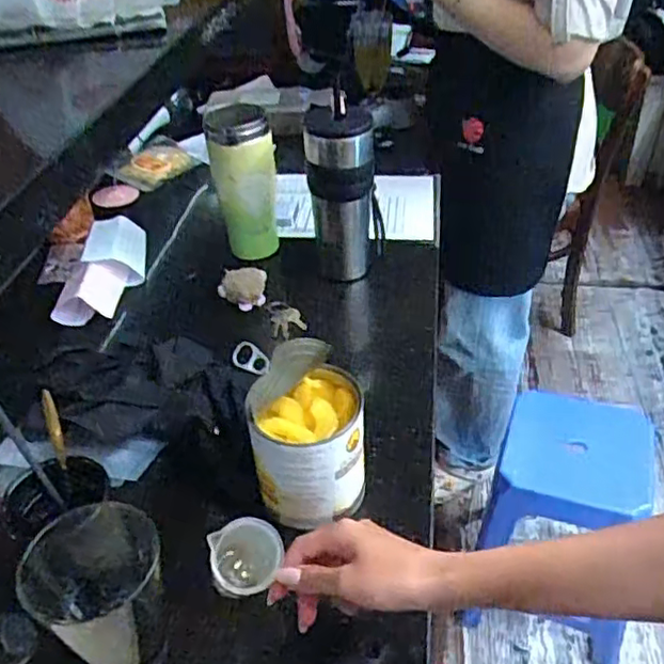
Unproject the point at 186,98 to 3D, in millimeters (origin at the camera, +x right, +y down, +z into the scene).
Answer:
(-282, -451, 1321)

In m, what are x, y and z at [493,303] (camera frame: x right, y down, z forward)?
(0.322, -0.056, 1.348)

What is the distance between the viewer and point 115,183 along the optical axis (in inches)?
44.57

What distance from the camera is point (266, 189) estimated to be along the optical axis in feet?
2.98

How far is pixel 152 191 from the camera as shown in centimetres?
114.1

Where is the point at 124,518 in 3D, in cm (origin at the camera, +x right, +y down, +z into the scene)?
(-14.6, 13.1, 47.6)

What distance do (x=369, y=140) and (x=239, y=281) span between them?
237 millimetres

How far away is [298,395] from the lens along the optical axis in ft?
2.02

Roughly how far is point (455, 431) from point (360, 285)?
2.489 ft

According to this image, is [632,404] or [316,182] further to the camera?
[632,404]

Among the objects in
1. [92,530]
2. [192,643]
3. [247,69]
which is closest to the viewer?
[92,530]

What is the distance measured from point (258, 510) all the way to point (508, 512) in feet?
2.23

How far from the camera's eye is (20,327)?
0.88 metres

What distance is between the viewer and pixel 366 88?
1395 mm

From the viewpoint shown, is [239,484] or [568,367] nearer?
[239,484]

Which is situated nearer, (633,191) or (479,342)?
(479,342)

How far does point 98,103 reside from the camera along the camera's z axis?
2.680 feet

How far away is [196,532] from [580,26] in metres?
0.82

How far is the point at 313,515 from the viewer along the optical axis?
0.60 meters

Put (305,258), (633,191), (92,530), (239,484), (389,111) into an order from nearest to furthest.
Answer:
(92,530) → (239,484) → (305,258) → (389,111) → (633,191)

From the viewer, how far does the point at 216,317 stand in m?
0.85

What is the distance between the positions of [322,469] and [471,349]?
0.92 metres

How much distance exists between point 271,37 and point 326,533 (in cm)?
105.3
